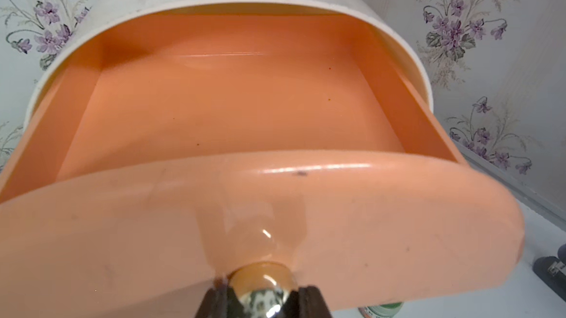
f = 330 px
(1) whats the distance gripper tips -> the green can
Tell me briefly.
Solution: Something like 23.3 cm.
